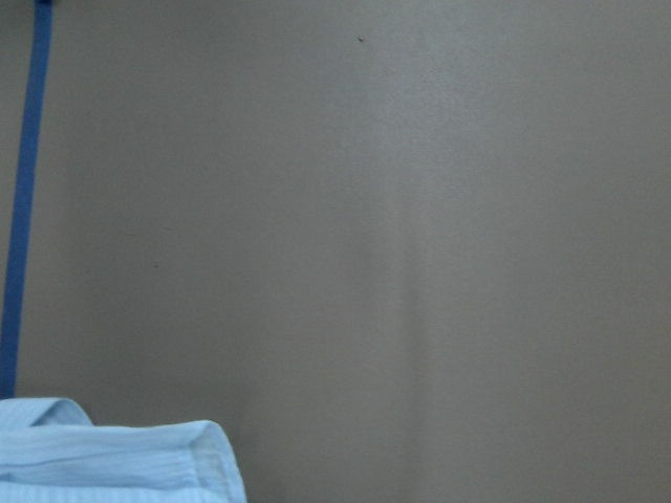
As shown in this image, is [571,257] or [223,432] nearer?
[223,432]

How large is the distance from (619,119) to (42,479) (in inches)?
14.71

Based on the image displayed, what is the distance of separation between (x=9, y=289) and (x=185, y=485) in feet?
0.461

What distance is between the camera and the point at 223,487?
24.8cm

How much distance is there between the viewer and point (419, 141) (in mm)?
283

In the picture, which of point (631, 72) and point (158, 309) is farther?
point (631, 72)

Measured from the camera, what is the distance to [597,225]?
280mm

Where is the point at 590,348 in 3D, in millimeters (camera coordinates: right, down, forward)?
(141, 55, 269)

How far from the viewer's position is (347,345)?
26.4cm

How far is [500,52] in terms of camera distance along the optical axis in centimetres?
29.4

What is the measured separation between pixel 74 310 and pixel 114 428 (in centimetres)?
6.6

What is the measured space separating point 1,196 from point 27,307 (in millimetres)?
64

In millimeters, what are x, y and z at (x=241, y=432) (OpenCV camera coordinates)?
(-50, 96, 254)

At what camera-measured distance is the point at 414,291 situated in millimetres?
270

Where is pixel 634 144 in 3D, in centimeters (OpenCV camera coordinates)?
(17.8, -6.3, 28.9)

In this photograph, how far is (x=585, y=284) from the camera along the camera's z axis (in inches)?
10.80

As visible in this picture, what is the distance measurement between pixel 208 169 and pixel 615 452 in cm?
27.3

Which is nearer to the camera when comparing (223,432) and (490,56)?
(223,432)

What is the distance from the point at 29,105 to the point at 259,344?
0.624 feet

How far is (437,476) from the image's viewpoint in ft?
0.837

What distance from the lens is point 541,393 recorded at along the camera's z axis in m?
0.264
